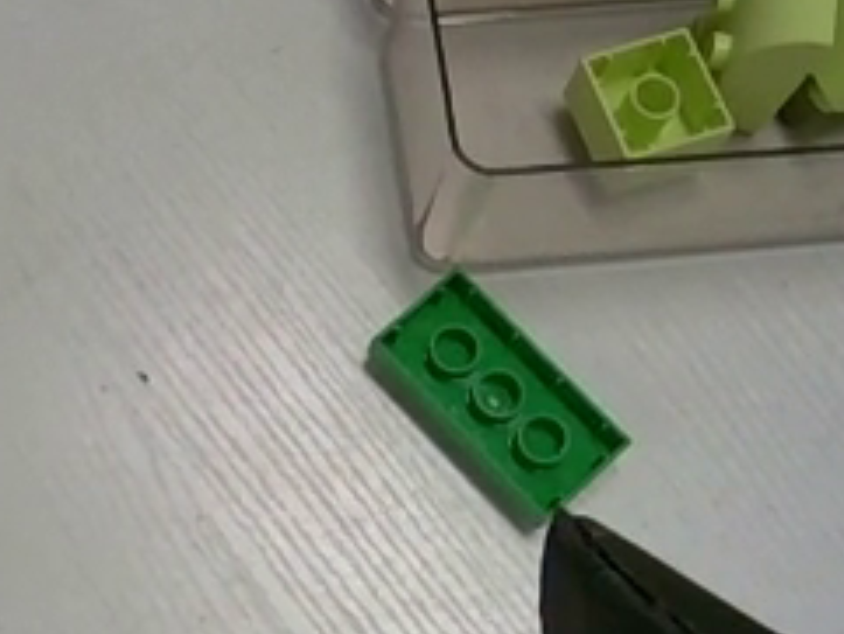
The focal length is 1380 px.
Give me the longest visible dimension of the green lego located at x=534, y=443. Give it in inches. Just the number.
2.5

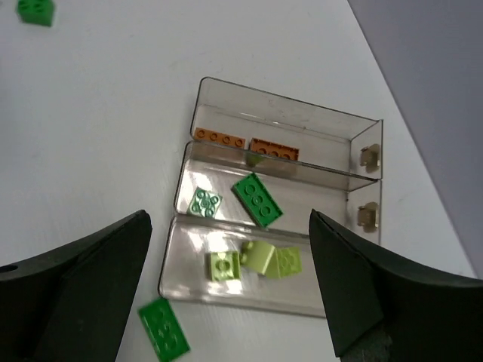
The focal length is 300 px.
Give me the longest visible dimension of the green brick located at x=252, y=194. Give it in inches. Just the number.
2.5

